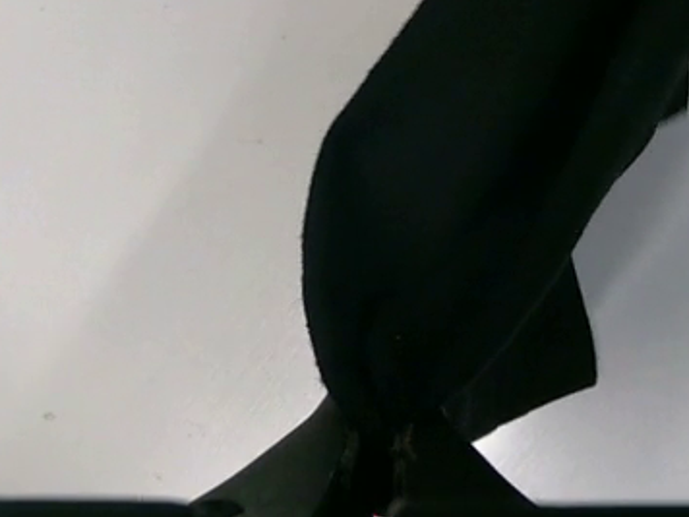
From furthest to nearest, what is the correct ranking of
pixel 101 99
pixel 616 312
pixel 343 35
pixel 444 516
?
pixel 101 99 > pixel 343 35 > pixel 616 312 > pixel 444 516

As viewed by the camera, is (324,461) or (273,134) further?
(273,134)

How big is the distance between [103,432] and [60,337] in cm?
6.6

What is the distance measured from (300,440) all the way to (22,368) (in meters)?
0.445

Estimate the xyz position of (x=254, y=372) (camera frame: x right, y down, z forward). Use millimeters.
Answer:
(-52, 67, 454)

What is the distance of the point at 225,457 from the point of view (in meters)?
0.454

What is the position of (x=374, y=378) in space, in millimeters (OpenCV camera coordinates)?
(5, 20, 125)

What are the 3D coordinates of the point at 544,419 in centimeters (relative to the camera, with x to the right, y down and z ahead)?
(11.0, 8.8, 40.6)

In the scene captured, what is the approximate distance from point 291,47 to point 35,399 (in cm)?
27.0

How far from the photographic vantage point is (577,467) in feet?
1.309

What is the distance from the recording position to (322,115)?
1.501ft

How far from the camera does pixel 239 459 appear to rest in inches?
17.79

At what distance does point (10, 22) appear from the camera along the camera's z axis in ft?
1.722

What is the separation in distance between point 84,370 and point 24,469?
73mm

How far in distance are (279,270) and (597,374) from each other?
191 millimetres

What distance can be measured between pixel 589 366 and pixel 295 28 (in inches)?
10.41

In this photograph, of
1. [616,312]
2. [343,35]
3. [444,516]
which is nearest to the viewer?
[444,516]

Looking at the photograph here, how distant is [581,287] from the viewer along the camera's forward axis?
40.7 cm

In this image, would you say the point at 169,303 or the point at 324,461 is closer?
the point at 324,461

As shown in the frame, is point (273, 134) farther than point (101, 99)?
No

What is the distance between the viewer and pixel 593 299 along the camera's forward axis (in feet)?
1.329

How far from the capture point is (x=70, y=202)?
0.499 meters

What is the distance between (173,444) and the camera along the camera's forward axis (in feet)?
1.522
